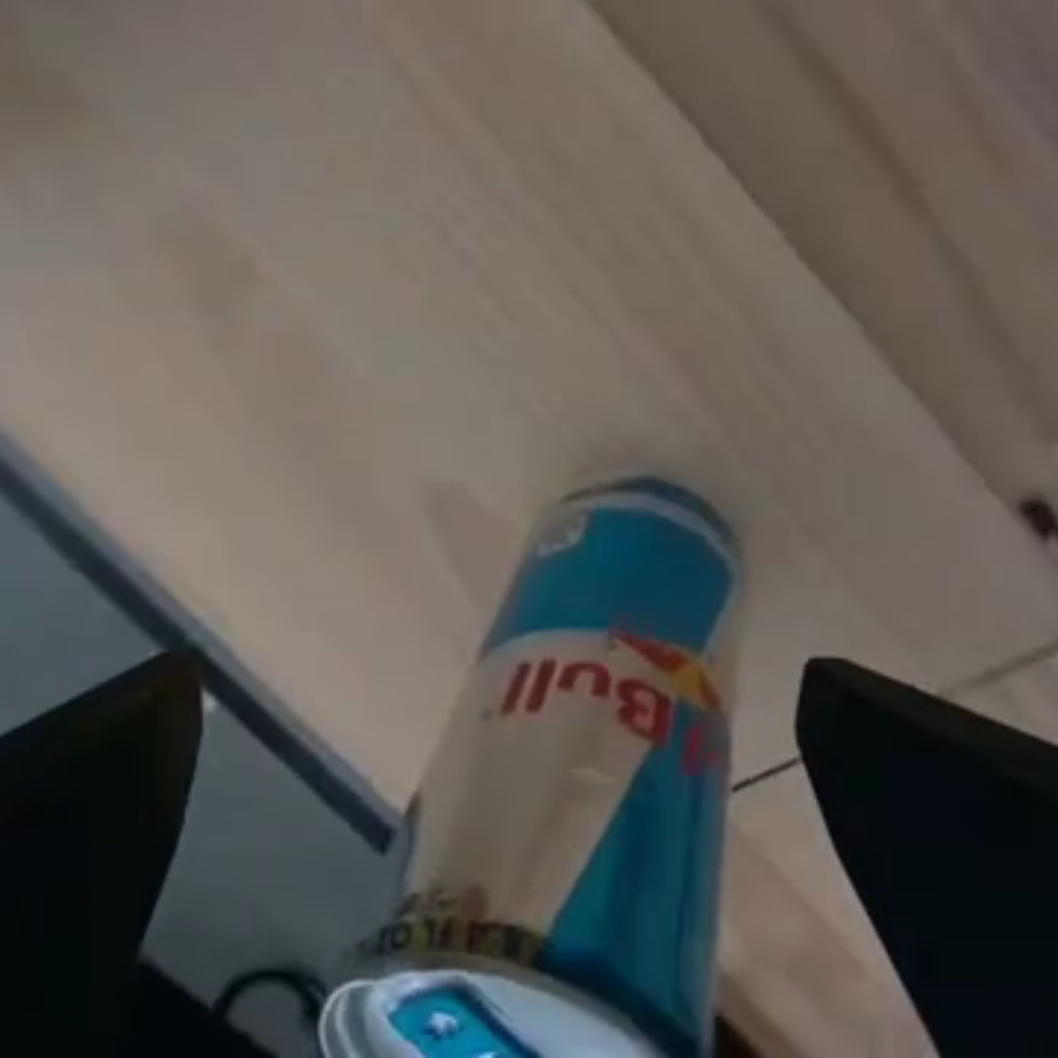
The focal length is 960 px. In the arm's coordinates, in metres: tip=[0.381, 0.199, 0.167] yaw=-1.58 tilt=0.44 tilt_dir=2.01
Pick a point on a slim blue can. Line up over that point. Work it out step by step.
Slim blue can: at (583, 768)
Where the gripper would land: (695, 363)
Gap right in the image ≈ 0.004 m
Gap up in the image ≈ -0.032 m
Image right, in the arm's axes = (cos(yaw), sin(yaw)) = (cos(-1.58), sin(-1.58)) = (-0.009, -1.000)
Image up, in the arm's axes = (-sin(yaw), cos(yaw)) = (1.000, -0.009)
Move = gap right × image right + gap up × image up = 0.004 × (-0.009, -1.000) + (-0.032) × (1.000, -0.009) = (-0.032, -0.004) m
Goal = tip + move = (0.381, 0.199) + (-0.032, -0.004) = (0.349, 0.195) m
Distance to move = √((-0.032)² + (-0.004)²) = 0.032 m
Lined up before moving (within 0.02 m)? 0.032 ≥ 0.02, so no
